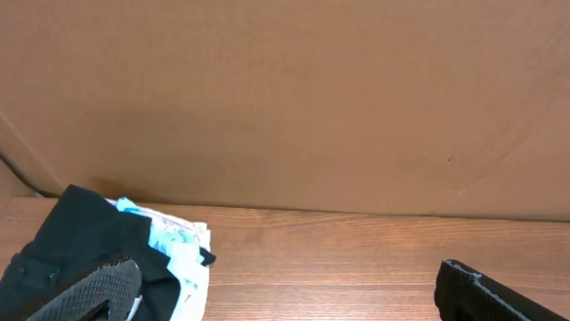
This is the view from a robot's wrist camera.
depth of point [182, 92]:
42.0 centimeters
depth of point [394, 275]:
64.0 centimeters
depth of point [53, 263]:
40.1 centimeters
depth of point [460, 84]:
41.2 centimeters
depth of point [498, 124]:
48.0 centimeters
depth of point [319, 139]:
50.3 centimeters
